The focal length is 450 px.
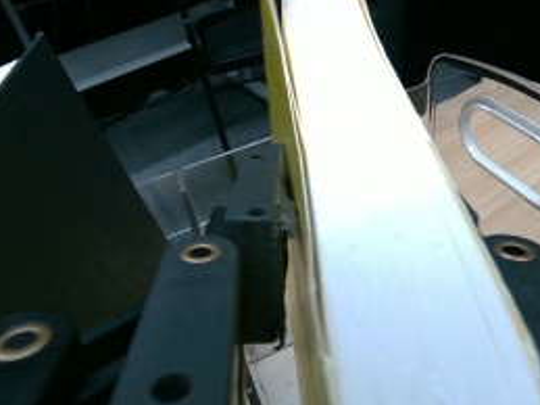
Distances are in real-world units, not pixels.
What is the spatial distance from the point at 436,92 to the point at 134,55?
1725 millimetres

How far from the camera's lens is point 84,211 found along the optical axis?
0.155 meters

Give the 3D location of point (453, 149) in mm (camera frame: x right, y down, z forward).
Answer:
(109, -32, 260)

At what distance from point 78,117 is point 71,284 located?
0.070m

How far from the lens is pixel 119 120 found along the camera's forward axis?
2038 millimetres

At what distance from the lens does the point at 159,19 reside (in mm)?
1776

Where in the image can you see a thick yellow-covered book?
[382,203]

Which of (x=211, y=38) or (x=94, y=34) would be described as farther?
(x=94, y=34)

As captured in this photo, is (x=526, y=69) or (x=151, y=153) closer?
(x=526, y=69)

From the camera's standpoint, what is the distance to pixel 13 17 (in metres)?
1.475

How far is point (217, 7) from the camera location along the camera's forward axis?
174.5 cm

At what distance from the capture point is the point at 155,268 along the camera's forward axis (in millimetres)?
206

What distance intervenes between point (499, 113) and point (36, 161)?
7.89 inches

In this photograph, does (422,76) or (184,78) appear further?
(184,78)

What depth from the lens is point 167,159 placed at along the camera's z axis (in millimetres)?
1727

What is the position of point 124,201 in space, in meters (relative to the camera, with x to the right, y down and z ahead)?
(-0.060, -0.001, 0.193)

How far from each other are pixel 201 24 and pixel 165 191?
1394 millimetres

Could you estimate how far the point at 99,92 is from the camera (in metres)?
1.948
